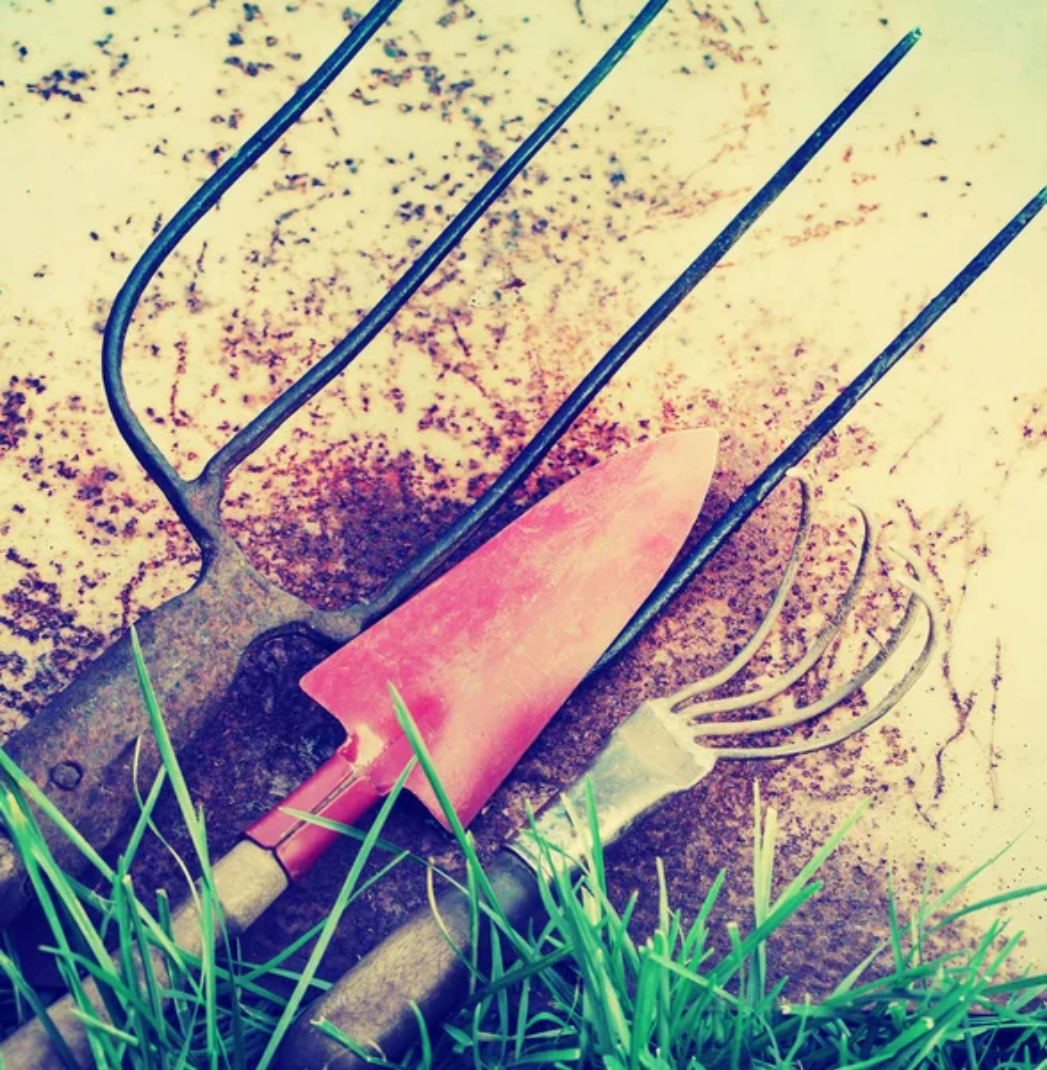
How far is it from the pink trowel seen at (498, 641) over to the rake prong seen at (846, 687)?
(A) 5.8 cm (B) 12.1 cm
(B) 12.1 cm
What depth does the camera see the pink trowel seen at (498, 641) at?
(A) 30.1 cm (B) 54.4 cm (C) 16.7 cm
(B) 54.4 cm
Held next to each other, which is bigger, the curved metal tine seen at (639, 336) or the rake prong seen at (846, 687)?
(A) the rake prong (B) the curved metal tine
(B) the curved metal tine
